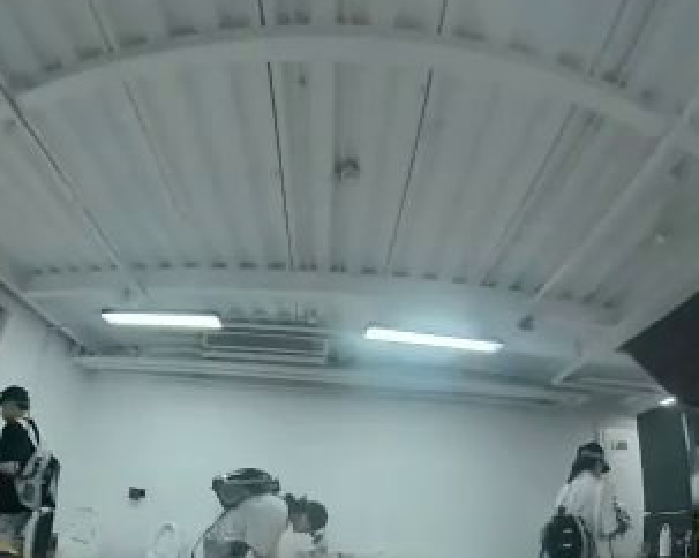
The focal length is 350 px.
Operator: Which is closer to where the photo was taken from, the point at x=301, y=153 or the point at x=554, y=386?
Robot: point at x=301, y=153
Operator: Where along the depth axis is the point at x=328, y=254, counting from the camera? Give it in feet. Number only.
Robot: 8.5
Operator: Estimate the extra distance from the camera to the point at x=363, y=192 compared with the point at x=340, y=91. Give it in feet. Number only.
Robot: 1.6
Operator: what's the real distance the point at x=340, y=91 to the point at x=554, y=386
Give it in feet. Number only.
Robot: 12.1
